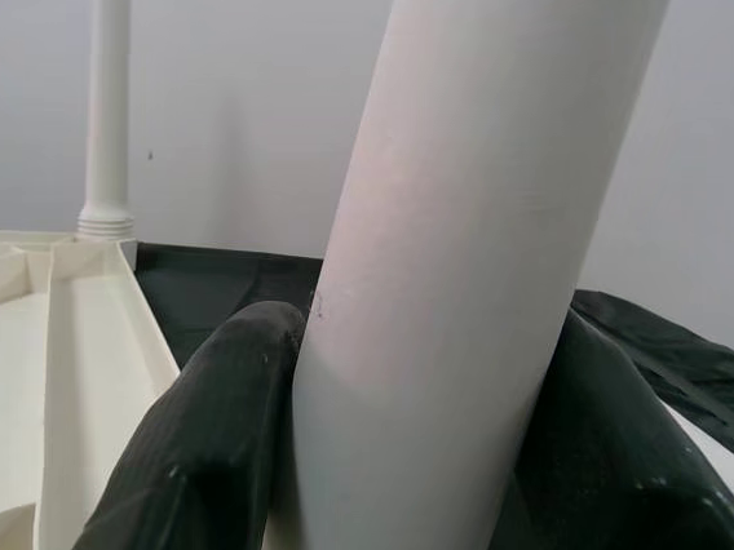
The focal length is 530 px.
> For this image, is the surface at <433, 500> less than 11cm away from the camera?
Yes.
> For this image, is the surface at <514, 347> less than 8cm away from the camera?
Yes.
> For this image, is the surface at <552, 262> less than 9.2cm away from the camera?
Yes.
